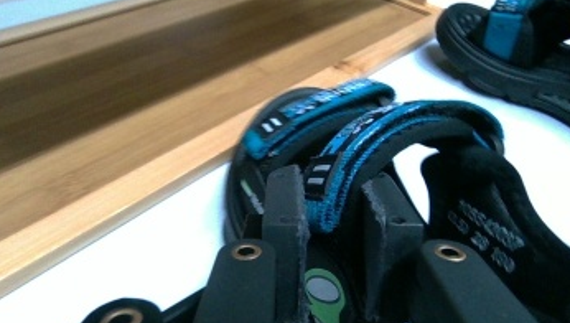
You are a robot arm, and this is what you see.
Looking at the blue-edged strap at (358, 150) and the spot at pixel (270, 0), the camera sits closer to the blue-edged strap at (358, 150).
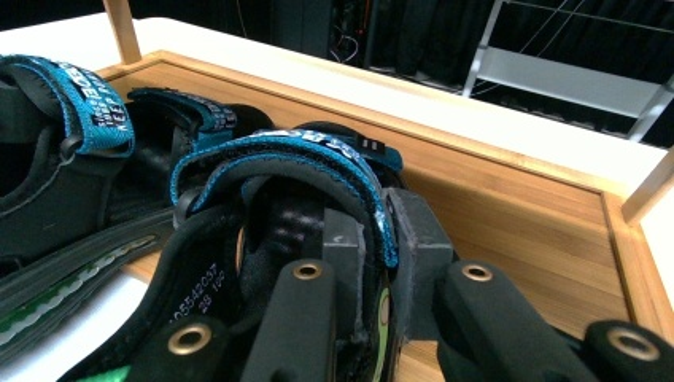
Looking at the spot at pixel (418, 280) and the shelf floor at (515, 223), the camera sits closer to the spot at pixel (418, 280).
